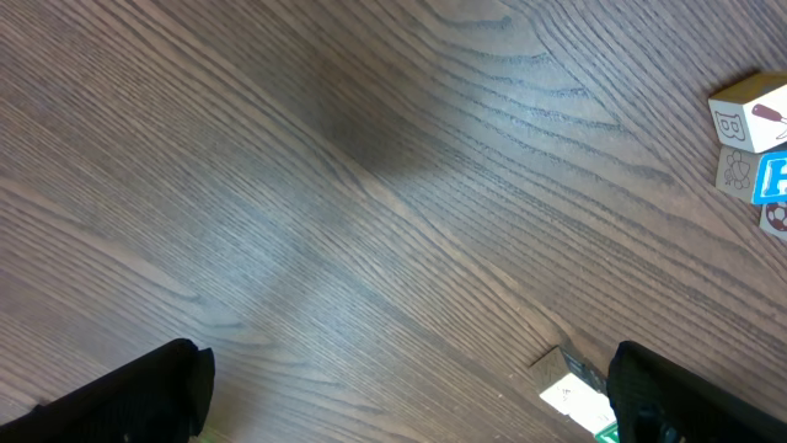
How far do I shift left or right to line up with the pale cube at [734, 123] in m? Roughly is fine. Answer: 0.19 right
Can you tell how far the pale cube at [734, 123] is from the camera in m? Roughly is fine. Number only. Answer: 0.22
